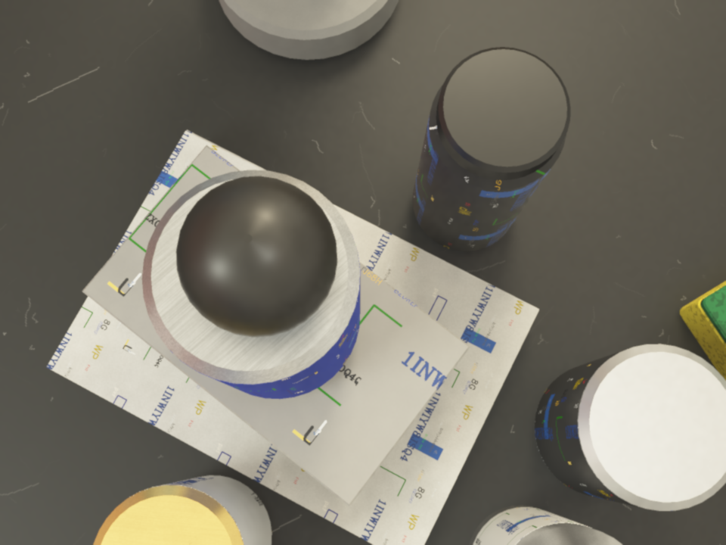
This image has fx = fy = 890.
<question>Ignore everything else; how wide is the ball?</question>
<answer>Approx. 1.9 inches.</answer>
